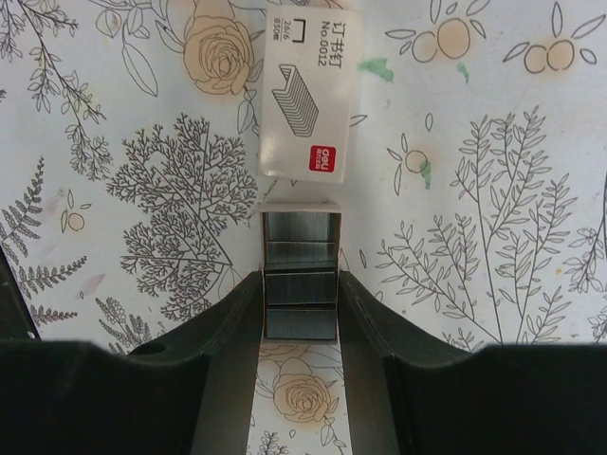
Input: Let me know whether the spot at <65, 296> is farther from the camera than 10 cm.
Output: yes
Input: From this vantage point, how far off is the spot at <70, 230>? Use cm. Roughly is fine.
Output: approx. 16 cm
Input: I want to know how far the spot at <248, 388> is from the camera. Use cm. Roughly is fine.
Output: approx. 11 cm
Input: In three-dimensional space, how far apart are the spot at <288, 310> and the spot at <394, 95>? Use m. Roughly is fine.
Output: approx. 0.09 m
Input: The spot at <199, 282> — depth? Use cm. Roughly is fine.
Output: approx. 16 cm
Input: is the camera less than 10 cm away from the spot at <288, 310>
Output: no
